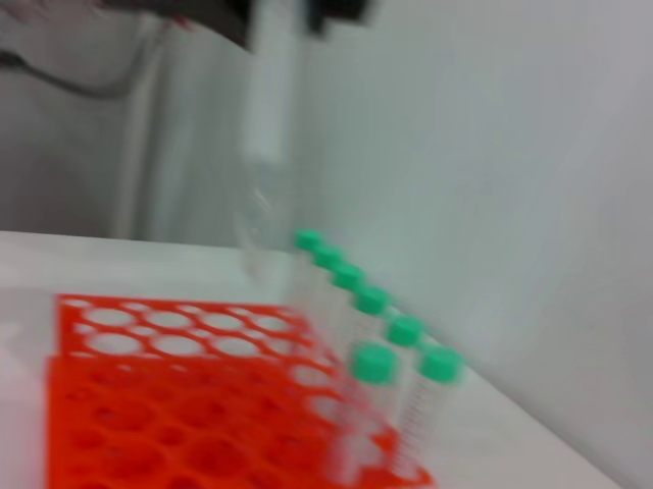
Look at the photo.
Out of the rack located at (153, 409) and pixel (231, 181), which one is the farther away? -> pixel (231, 181)
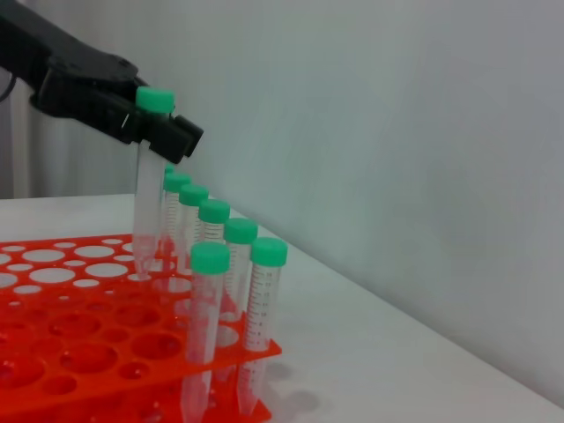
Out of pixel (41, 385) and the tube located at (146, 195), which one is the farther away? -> tube located at (146, 195)
